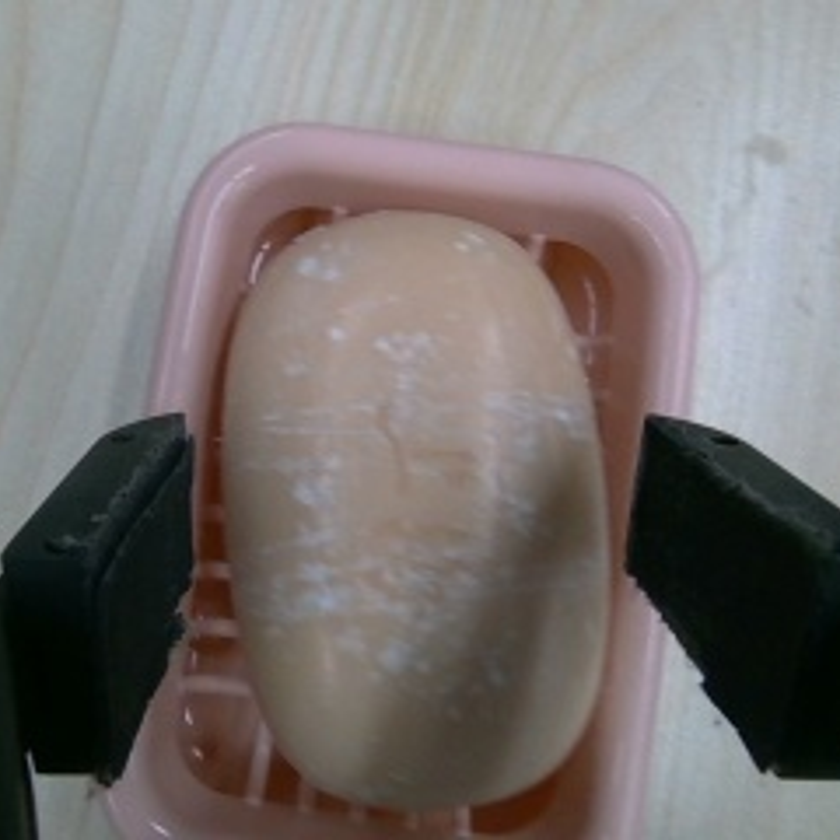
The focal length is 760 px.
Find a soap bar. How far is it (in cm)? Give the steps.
Pixel: (414, 523)
Edge pixels: (225, 524), (602, 493)
Apparent size = √((602 − 225)² + (524 − 493)²) = 378 px
Real size ≈ 5.5 cm
Distance from the camera = focal length × real size / apparent size = 760 × 5.5 / 378 = 11.1 cm
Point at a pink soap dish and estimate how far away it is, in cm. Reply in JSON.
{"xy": [208, 785], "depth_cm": 12.6}
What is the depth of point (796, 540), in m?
0.069
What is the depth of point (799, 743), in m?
0.070
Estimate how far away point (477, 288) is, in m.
0.110
